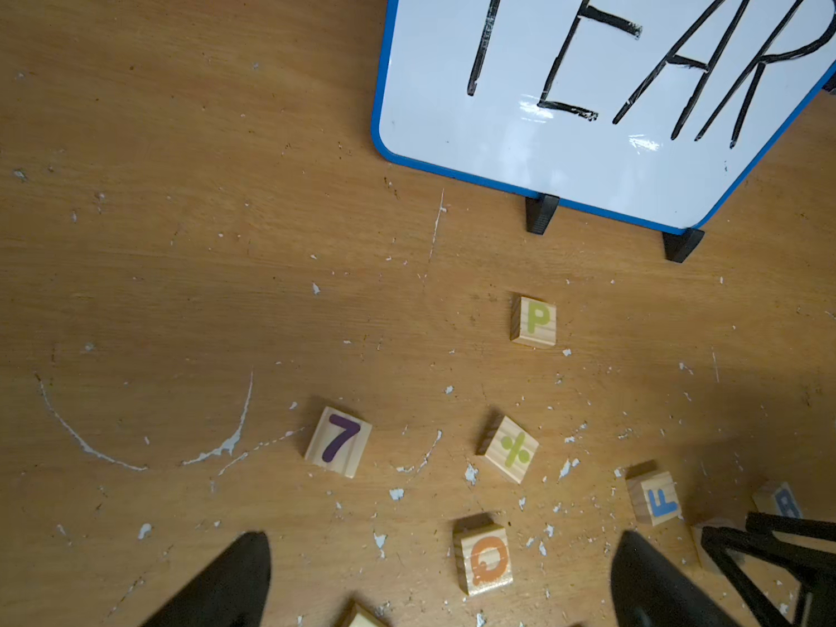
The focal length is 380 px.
In the gripper frame, what is the left/right and up/down move toward the blue-framed whiteboard reading PEAR located at [618, 105]?
Answer:
Shift it 5.2 in right and 4.1 in up.
To center the gripper on the block located at [339, 438], go left or right?
Answer:
Hmm, left.
If the hand keeps moving straight where it points, how far until the fingertips are level with the blue-framed whiteboard reading PEAR located at [618, 105]?
Answer:
Estimated 9.3 in.
Determine the axial distance between the fingertips and the block located at [339, 438].
Answer:
Around 4.0 in forward.
